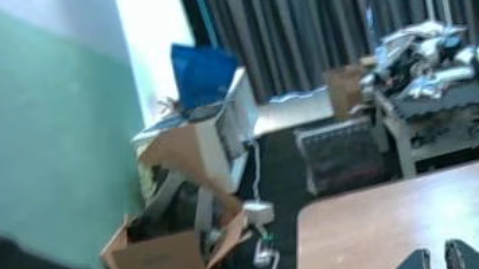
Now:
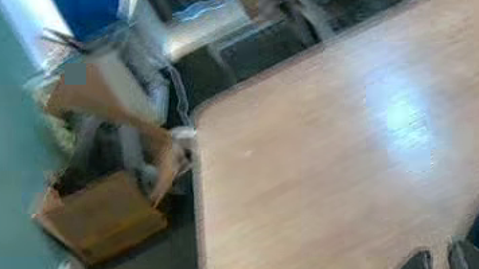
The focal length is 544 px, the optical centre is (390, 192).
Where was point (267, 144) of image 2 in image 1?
[359, 253]
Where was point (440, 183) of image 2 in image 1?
out of view
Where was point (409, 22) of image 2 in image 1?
out of view
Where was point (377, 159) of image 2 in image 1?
out of view
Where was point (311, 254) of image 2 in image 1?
out of view
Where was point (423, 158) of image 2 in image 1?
out of view
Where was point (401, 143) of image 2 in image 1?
out of view
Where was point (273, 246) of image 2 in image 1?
out of view
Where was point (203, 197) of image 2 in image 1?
out of view
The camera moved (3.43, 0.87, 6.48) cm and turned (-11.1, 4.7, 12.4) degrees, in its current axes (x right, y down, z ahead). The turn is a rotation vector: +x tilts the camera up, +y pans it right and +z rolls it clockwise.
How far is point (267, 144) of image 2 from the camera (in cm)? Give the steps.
In image 1: (359, 253)
Lens distortion: small
Without the rotation = (359, 253) rotated by (11.1, -4.7, -12.4) degrees = (317, 158)
Parallax in x = 317 - 267 = 50 px
Pixels from centre = 317 - 390 = -73 px
Depth = (focal length · move right - pixels from centre · move ahead) / parallax = (544 · 3.43 - (-73) · 6.48) / 50 = (1865.92 - (-473.04)) / 50 = 2338.96 / 50 = 46.8 cm
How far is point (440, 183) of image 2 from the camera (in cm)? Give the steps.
In image 1: out of view, so can't triangulate
Estimated depth ≈ 33.7 cm
